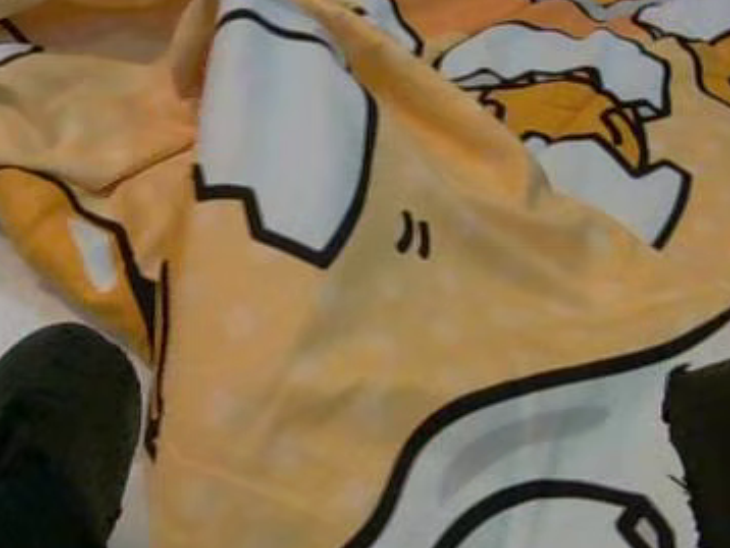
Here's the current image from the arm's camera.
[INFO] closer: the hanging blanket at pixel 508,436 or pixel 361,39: The hanging blanket at pixel 508,436.
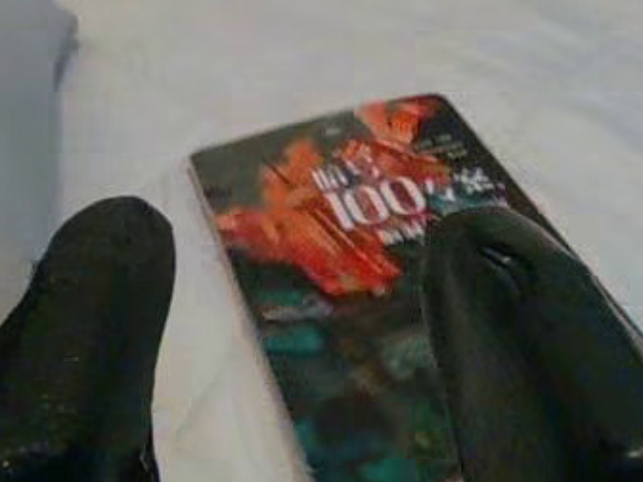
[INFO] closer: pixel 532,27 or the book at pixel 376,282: The book at pixel 376,282.
